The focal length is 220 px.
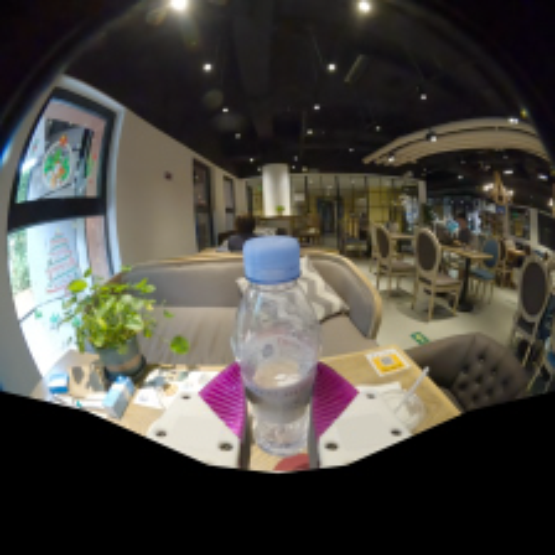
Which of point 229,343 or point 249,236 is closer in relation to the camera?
point 229,343

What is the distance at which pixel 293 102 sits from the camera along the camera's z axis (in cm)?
261.6

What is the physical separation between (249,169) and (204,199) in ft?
7.742

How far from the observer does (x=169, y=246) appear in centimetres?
250.6

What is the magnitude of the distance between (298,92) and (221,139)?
237.3 centimetres

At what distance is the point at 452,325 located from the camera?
176.3 cm

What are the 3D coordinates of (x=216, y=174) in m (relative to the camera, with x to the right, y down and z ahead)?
(-1.403, -2.295, 4.372)

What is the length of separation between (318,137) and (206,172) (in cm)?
271.1

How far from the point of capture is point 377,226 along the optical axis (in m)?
2.633

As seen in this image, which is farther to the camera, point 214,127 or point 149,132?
point 214,127

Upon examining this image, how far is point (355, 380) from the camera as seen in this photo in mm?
441

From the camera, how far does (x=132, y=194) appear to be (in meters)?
1.623

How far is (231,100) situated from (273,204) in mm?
2791

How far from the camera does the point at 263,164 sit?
4.815m

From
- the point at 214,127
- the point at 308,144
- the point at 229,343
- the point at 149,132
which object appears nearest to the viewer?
the point at 229,343

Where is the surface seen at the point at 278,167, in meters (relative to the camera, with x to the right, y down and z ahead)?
(-0.004, -2.620, 4.747)

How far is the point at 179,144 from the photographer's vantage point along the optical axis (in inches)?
99.64

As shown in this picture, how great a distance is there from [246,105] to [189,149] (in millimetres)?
1207

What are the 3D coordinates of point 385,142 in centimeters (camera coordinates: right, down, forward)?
(243.1, -305.9, 378.0)

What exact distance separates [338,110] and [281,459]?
4.190 meters

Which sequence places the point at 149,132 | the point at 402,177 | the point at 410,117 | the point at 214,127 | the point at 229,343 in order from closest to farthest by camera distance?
1. the point at 229,343
2. the point at 149,132
3. the point at 410,117
4. the point at 214,127
5. the point at 402,177

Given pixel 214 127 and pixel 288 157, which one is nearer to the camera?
pixel 214 127

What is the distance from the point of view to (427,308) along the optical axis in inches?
89.31
